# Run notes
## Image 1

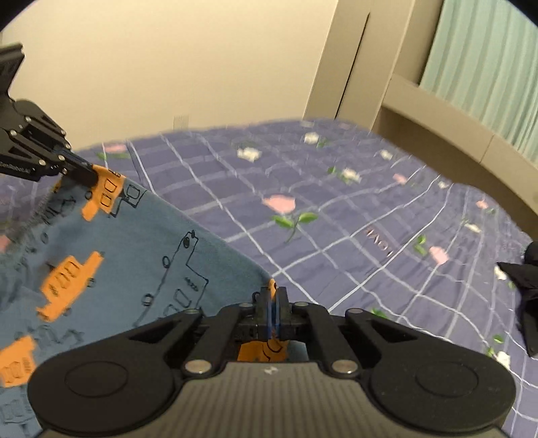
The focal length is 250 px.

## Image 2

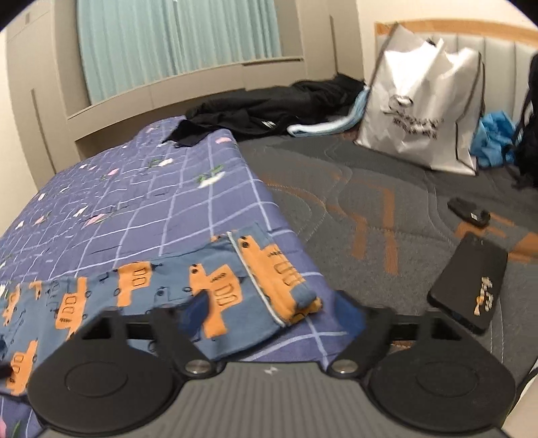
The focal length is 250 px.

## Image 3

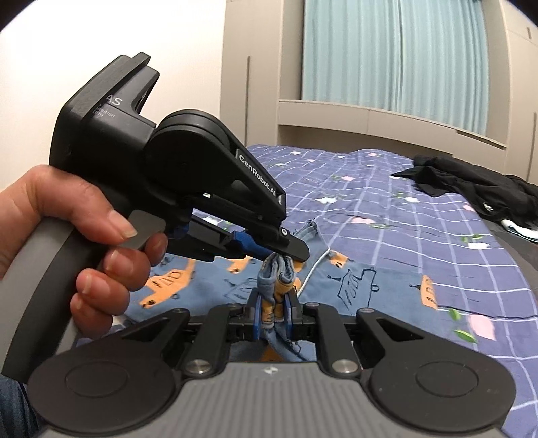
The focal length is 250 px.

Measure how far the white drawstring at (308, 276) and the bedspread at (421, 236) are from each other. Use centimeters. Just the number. 25.4
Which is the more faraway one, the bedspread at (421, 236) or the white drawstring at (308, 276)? bedspread
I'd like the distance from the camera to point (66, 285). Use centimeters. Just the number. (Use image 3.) 8.3
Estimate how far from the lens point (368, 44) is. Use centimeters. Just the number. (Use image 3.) 162.2
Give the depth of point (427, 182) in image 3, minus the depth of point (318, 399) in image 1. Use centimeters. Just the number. 65.3
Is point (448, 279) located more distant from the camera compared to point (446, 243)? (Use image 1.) no
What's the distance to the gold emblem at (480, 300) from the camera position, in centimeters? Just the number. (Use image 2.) 18.0
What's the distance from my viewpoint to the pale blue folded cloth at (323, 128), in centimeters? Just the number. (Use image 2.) 74.8
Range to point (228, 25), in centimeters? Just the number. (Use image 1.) 94.1
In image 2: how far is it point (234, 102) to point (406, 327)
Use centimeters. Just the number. 93.9
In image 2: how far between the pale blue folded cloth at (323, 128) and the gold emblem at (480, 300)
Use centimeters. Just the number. 70.1
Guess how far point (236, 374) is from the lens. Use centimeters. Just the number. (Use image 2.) 5.4
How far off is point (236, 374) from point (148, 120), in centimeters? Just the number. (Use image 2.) 196.3
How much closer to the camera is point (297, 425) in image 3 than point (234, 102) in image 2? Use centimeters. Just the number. 79.3
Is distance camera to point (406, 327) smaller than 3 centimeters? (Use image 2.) no
